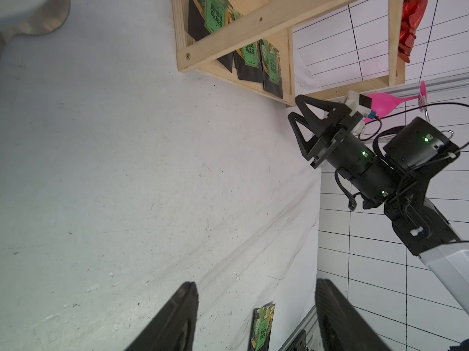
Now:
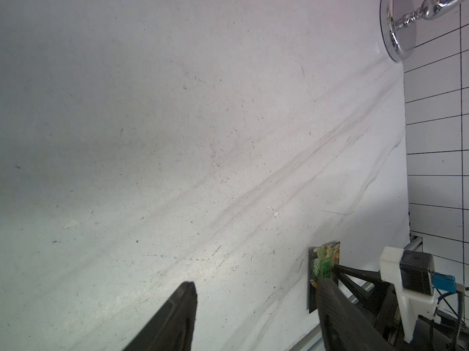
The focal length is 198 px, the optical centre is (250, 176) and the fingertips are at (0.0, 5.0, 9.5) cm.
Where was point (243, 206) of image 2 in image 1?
[218, 271]
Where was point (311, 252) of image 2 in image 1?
[255, 313]
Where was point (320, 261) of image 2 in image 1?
[260, 321]
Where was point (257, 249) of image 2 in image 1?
[220, 311]
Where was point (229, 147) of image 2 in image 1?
[218, 222]
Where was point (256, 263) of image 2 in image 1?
[217, 324]
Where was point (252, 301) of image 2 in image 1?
out of view
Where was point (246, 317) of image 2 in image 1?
out of view
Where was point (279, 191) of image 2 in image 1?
[243, 259]
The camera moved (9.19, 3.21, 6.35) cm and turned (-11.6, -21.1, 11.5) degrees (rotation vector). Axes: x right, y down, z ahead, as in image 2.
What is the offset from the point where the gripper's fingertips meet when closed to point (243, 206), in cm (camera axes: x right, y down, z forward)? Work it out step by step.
In image 1: (218, 271)
Lens distortion: small
Without the rotation = (218, 271) rotated by (11.6, 21.1, -11.5) degrees = (306, 224)
Shift in x = 306 − 243 = 63 px
Pixels from centre = 306 − 250 = 56 px
Depth = (focal length × move right − pixels from centre × move ahead) ÷ shift = (198 × 9.19 − 56 × 6.35) ÷ 63 = (1819.62 − 355.6) ÷ 63 = 1464.02 ÷ 63 = 23.2 cm
Right of the camera ≈ -0.8 cm
Down from the camera ≈ 3.3 cm
From the fingertips = (right, down, depth) − fingertips = (-0.8, 3.3, 23.2) − (0.0, 5.0, 9.5) = (-0.8, -1.7, 13.7) cm
Would the fingertips close on that exact spot? no
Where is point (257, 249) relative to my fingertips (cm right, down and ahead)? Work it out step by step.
In image 1: (220, 311)
Lens distortion: small
Without the rotation = (220, 311) rotated by (11.6, 21.1, -11.5) degrees = (315, 258)
Shift in x = 315 − 257 = 58 px
Pixels from centre = 315 − 250 = 65 px
Depth = (focal length × move right − pixels from centre × move ahead) ÷ shift = (198 × 9.19 − 65 × 6.35) ÷ 58 = (1819.62 − 412.75) ÷ 58 = 1406.87 ÷ 58 = 24.3 cm
Right of the camera ≈ 0.9 cm
Down from the camera ≈ 8.4 cm
From the fingertips = (right, down, depth) − fingertips = (0.9, 8.4, 24.3) − (0.0, 5.0, 9.5) = (0.9, 3.4, 14.8) cm
Would the fingertips close on that exact spot? no
